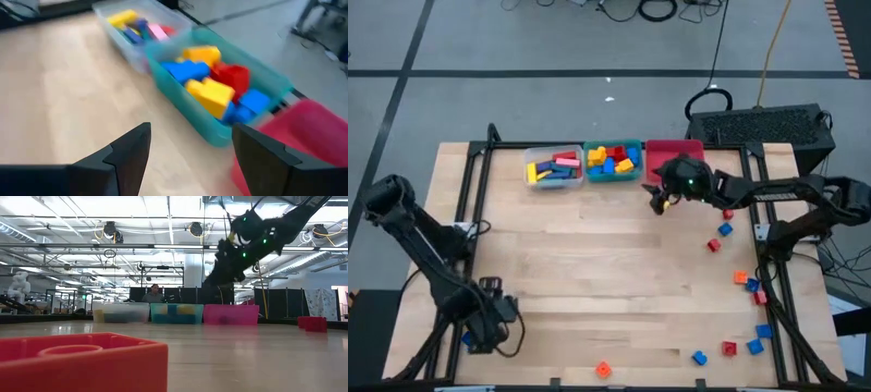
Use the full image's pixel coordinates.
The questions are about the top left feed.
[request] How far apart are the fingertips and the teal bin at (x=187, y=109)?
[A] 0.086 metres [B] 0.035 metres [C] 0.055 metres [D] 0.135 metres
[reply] [D] 0.135 metres
